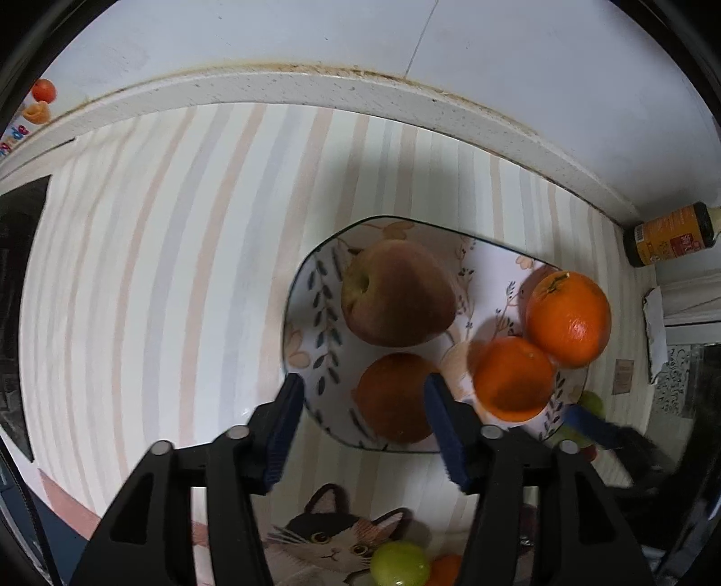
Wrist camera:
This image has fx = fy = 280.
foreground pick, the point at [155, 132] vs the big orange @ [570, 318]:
big orange @ [570, 318]
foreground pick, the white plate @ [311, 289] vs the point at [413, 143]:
white plate @ [311, 289]
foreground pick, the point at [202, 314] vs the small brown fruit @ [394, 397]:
small brown fruit @ [394, 397]
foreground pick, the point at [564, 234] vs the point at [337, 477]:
point at [337, 477]
